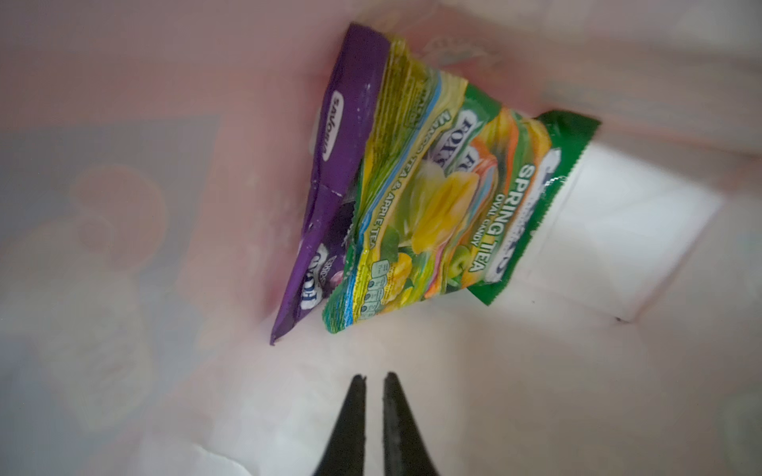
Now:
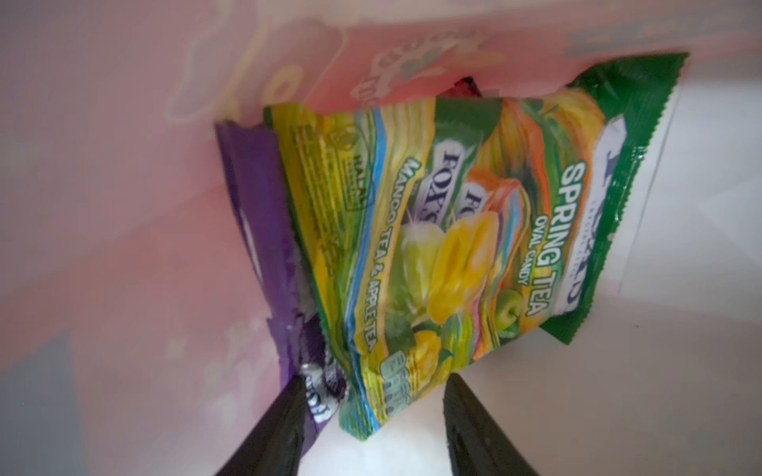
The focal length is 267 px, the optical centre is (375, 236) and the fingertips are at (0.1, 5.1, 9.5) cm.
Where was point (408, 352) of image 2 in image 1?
[391, 264]
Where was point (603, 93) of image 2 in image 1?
[553, 130]
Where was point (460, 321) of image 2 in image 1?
[427, 260]
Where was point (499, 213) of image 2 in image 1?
[480, 179]
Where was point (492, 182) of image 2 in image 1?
[484, 152]
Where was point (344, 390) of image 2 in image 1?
[331, 286]
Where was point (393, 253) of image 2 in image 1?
[410, 178]
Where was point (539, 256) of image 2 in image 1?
[490, 226]
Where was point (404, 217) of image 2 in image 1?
[425, 153]
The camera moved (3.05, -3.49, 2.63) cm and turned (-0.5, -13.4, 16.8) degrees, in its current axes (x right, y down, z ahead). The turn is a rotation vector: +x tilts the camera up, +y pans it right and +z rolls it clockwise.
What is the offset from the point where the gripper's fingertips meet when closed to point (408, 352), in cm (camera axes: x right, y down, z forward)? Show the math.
Same point in image 1: (391, 264)
Lens distortion: small
With the camera's turn undone = (391, 264) rotated by (0.5, 13.4, -16.8) degrees = (462, 247)
Disparity in y = 247 - 352 = -105 px
Pixels from centre = 247 - 236 = 11 px
Depth = (focal length · move down - pixels from centre · move ahead) / disparity = (267 · (-3.49) - 11 · 2.63) / (-105) = (-931.83 - 28.93) / (-105) = -960.76 / (-105) = 9.2 cm
Right of the camera ≈ 1.1 cm
Down from the camera ≈ 3.7 cm
From the fingertips = (right, down, depth) - fingertips = (1.1, 3.7, 9.2) - (0.1, 5.1, 9.5) = (1.0, -1.4, -0.3) cm
Would the fingertips close on that exact spot? maybe
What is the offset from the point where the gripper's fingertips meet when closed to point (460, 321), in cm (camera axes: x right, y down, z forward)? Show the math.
Same point in image 1: (427, 260)
Lens distortion: small
With the camera's turn undone = (427, 260) rotated by (0.5, 13.4, -16.8) degrees = (500, 233)
Disparity in y = 233 - 321 = -88 px
Pixels from centre = 233 - 236 = -3 px
Depth = (focal length · move down - pixels from centre · move ahead) / disparity = (267 · (-3.49) - (-3) · 2.63) / (-88) = (-931.83 - (-7.89)) / (-88) = -923.94 / (-88) = 10.5 cm
Right of the camera ≈ 3.4 cm
Down from the camera ≈ 3.1 cm
From the fingertips = (right, down, depth) - fingertips = (3.4, 3.1, 10.5) - (0.1, 5.1, 9.5) = (3.3, -2.0, 1.0) cm
Would the fingertips close on that exact spot? no
